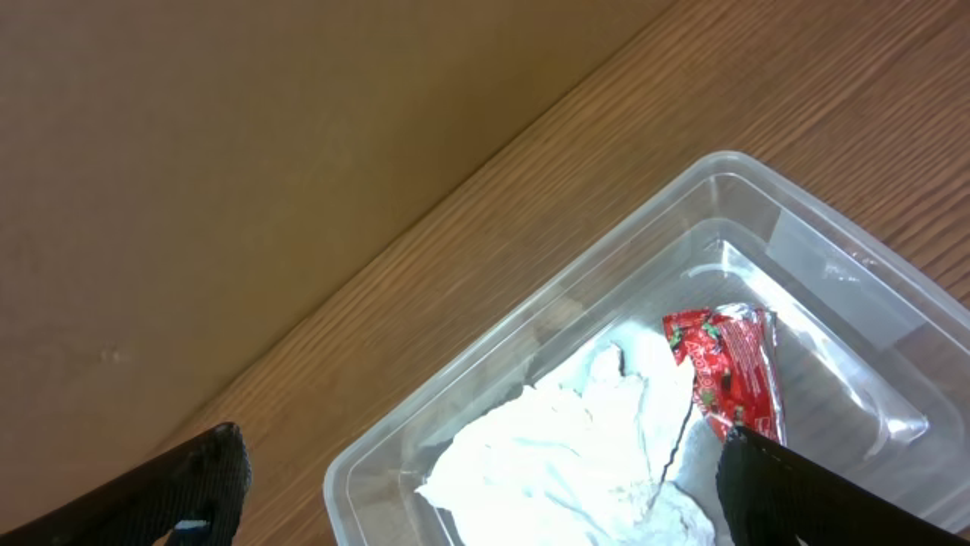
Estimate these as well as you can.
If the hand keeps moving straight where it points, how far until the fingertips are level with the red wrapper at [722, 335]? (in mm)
194
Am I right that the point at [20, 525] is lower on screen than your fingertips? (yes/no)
Yes.
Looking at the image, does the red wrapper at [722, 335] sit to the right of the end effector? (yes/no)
Yes.
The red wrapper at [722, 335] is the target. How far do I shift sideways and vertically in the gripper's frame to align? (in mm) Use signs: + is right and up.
[151, -95]
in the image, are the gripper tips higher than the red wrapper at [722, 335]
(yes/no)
No.
